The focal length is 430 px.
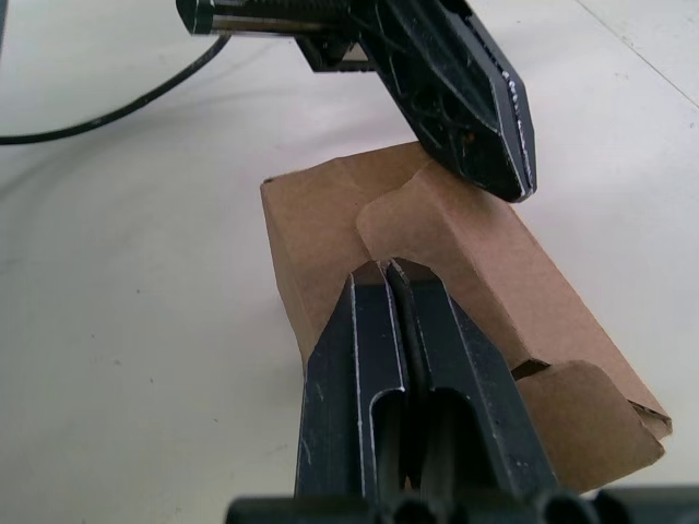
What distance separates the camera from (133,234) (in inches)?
7.81

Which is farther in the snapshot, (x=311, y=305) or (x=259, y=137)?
(x=259, y=137)

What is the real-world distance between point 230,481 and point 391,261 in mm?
100

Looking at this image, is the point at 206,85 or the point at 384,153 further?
the point at 206,85

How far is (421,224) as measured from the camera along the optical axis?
0.365ft

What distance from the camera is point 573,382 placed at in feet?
0.291

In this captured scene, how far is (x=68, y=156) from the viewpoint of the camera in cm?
22.5

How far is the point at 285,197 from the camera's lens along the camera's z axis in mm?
127

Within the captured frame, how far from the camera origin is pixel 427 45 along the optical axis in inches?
4.38

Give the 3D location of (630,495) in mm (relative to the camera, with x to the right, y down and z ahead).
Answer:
(31, 26, 47)

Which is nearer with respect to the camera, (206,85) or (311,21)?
(311,21)

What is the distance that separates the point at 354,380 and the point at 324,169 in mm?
82

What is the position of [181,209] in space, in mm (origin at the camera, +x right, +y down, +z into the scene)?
(-81, -24, 205)

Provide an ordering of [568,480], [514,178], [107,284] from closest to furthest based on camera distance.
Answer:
[568,480] < [514,178] < [107,284]

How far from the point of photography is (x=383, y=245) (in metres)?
0.113

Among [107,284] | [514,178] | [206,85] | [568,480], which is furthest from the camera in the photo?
[206,85]

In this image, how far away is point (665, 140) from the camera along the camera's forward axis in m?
0.224

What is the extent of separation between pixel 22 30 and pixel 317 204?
0.305 metres

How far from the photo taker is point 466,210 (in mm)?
117

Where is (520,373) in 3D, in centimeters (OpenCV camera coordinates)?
(3.6, 2.4, 9.0)

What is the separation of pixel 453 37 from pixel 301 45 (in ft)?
0.173

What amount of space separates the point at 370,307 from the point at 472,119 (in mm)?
63
